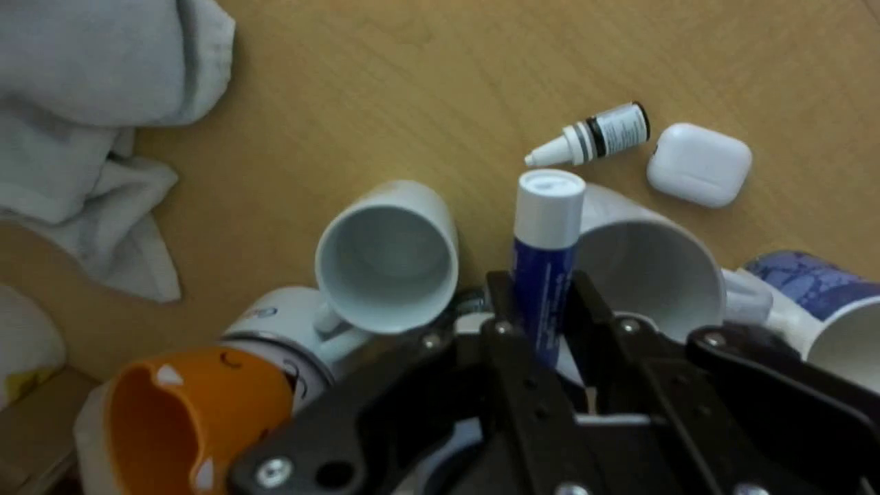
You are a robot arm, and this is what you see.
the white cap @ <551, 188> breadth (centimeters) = 2
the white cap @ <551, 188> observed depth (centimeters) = 14
